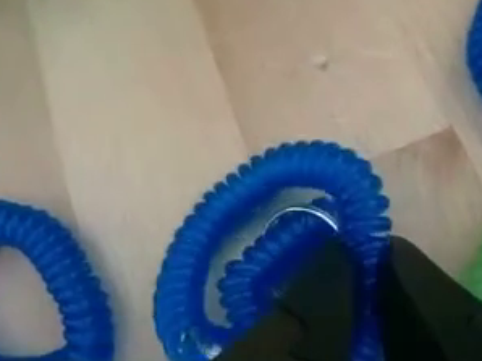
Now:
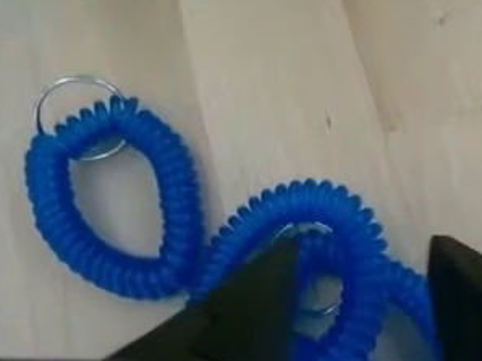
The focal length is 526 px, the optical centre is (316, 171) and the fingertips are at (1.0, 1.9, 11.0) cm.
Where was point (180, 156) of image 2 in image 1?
[60, 240]
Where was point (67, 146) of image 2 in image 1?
out of view
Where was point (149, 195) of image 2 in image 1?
[37, 291]
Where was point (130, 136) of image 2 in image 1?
out of view
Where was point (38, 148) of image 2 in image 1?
out of view
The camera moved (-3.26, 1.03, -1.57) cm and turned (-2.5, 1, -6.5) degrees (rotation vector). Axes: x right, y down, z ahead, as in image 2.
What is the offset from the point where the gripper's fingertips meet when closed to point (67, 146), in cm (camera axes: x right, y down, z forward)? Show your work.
Match in image 1: out of view, so can't triangulate
Depth ≈ 13.9 cm
Right of the camera = (x − centre x) × depth ÷ focal length = (67 − 316) × 13.9 ÷ 526 = -6.6 cm
Down from the camera = (y − centre y) × depth ÷ focal length = (146 − 171) × 13.9 ÷ 526 = -0.7 cm
From the fingertips = (right, down, depth) − fingertips = (-6.6, -0.7, 13.9) − (1.0, 1.9, 11.0) = (-7.6, -2.6, 2.9) cm
If I closed now, would that point be between the fingertips? no
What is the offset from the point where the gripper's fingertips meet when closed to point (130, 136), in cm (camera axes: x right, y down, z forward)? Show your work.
Match in image 1: out of view, so can't triangulate
Depth ≈ 13.9 cm
Right of the camera = (x − centre x) × depth ÷ focal length = (130 − 316) × 13.9 ÷ 526 = -4.9 cm
Down from the camera = (y − centre y) × depth ÷ focal length = (136 − 171) × 13.9 ÷ 526 = -0.9 cm
From the fingertips = (right, down, depth) − fingertips = (-4.9, -0.9, 13.9) − (1.0, 1.9, 11.0) = (-5.9, -2.8, 2.9) cm
If I closed now, would that point be between the fingertips? no
